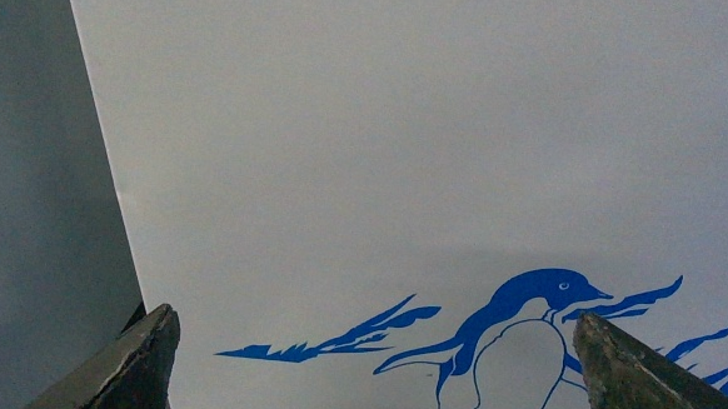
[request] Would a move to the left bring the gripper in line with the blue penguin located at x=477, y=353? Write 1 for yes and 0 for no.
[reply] 0
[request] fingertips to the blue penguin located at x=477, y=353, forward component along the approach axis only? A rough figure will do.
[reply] 9 centimetres
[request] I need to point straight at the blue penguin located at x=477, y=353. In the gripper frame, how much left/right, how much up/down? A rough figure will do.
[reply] right: 6 centimetres, down: 10 centimetres
